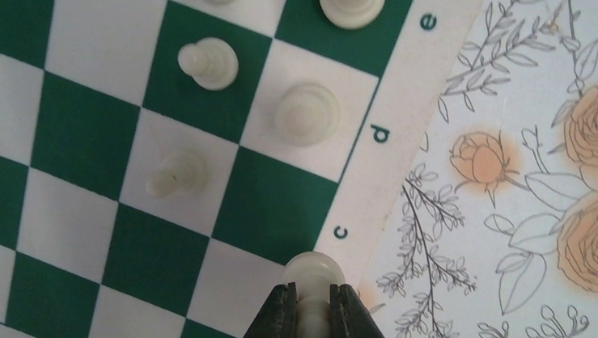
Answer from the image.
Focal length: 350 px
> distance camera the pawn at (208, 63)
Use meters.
0.100 m.
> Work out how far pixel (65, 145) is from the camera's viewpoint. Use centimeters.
13.0 cm.
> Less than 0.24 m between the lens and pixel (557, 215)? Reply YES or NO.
YES.
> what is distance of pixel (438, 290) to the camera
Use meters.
0.127 m.
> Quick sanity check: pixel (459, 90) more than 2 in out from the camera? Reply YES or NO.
YES.
